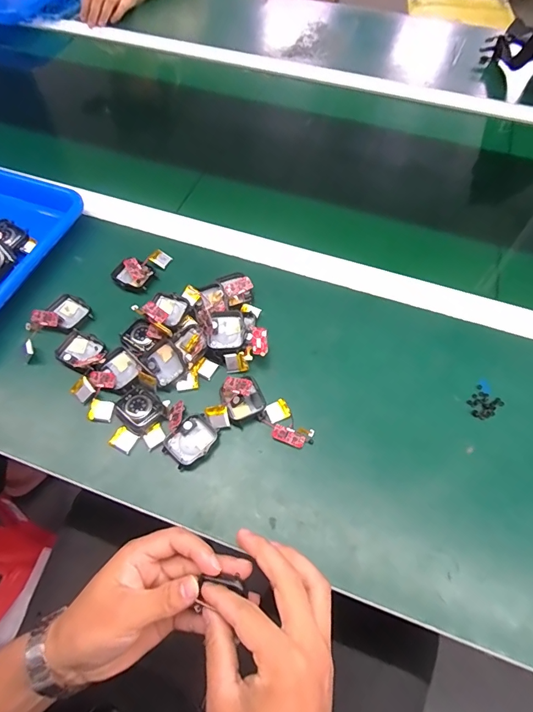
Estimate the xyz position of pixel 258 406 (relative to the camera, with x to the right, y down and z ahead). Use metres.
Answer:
(-0.008, 0.049, 0.391)

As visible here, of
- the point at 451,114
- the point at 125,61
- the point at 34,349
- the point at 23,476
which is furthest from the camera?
the point at 125,61

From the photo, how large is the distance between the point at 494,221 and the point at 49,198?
81.7 cm

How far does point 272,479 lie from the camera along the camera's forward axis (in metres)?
0.363

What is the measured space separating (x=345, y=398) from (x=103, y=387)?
23.6cm

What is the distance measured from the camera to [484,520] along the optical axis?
346 mm

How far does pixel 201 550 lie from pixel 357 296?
0.311 metres

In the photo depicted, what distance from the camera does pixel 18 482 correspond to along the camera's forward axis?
984 millimetres

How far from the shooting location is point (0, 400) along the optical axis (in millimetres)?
401

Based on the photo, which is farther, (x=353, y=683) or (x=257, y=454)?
(x=353, y=683)

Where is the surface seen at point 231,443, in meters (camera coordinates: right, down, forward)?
(-0.032, 0.081, 0.378)

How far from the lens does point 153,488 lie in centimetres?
35.4

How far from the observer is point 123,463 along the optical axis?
36.6 centimetres

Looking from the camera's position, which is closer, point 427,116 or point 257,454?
point 257,454

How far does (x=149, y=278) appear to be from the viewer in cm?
46.3

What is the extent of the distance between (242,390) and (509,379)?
0.270 meters

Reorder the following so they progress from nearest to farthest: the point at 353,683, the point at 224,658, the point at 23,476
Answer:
the point at 224,658
the point at 353,683
the point at 23,476

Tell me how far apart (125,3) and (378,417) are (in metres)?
0.925

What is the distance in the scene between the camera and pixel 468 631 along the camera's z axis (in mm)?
310

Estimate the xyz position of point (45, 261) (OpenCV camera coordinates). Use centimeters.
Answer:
(-26.3, -11.2, 48.3)

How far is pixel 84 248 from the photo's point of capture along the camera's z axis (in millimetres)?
498

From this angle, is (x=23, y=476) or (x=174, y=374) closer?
(x=174, y=374)

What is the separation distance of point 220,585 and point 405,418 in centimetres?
22.0
